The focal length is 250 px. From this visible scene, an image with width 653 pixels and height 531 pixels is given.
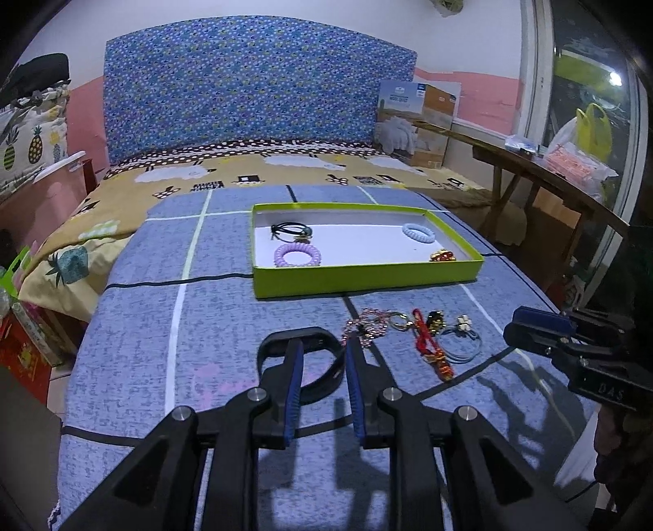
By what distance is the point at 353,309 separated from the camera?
22.9cm

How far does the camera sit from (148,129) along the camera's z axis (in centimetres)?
93.7

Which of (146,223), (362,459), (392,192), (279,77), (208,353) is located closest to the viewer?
(362,459)

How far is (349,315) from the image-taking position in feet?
0.729

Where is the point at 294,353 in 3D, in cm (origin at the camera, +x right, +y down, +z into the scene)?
(-1.2, 3.2, 10.6)

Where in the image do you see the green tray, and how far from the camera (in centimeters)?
[367,282], 24.3 centimeters

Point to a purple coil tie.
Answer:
(298, 256)

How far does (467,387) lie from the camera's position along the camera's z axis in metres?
0.166

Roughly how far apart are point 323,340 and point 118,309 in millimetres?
196

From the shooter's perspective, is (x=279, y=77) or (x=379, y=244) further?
(x=279, y=77)

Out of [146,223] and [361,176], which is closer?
[146,223]

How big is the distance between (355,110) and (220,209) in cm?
141.7

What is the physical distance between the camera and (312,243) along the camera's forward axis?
0.311m

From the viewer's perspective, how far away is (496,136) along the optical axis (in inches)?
39.42

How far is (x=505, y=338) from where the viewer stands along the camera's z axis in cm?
14.2

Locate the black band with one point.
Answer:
(322,368)

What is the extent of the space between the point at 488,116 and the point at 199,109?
1.644 meters

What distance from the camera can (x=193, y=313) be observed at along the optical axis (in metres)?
0.198

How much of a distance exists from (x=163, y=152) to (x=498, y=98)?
6.316 ft

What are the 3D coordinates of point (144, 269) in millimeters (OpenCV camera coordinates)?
(-204, -13, 234)

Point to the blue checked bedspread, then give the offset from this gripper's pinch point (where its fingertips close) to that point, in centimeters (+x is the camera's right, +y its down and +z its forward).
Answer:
(228, 311), offset (-8.2, -0.8, 7.8)
